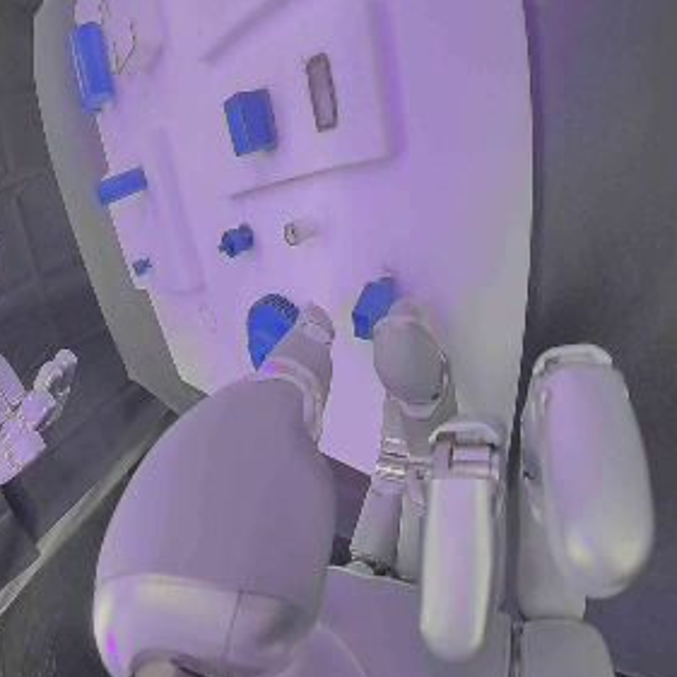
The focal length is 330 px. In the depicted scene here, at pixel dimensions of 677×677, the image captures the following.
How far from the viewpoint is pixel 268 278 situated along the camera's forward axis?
20.4cm

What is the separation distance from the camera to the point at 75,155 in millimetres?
378

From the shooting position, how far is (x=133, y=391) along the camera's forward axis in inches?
43.40

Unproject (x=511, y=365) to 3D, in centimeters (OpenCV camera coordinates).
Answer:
(7.5, 0.8, 12.9)

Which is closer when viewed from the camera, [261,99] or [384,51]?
[384,51]

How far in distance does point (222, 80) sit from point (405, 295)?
135 mm

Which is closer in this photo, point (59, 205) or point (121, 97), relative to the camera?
point (121, 97)

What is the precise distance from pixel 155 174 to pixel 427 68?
20.7cm

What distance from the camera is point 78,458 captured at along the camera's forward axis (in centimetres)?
92.2

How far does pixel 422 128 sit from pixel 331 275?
78mm

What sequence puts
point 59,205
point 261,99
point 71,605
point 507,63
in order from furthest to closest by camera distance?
point 59,205 → point 71,605 → point 261,99 → point 507,63

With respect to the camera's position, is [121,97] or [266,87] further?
[121,97]

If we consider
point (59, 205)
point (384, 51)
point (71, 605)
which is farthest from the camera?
point (59, 205)

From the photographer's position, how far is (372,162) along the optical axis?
132mm

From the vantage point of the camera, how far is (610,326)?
0.102 metres

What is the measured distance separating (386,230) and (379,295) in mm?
24

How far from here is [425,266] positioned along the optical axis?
0.137 m

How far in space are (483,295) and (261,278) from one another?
0.453ft

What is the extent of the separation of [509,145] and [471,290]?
0.159 ft

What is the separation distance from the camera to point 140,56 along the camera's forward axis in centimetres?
17.4

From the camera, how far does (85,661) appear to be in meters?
0.506

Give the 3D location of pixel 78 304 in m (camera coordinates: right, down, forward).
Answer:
(-0.873, -0.115, 0.902)

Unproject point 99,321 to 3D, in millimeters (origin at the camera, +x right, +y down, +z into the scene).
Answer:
(-833, -68, 973)
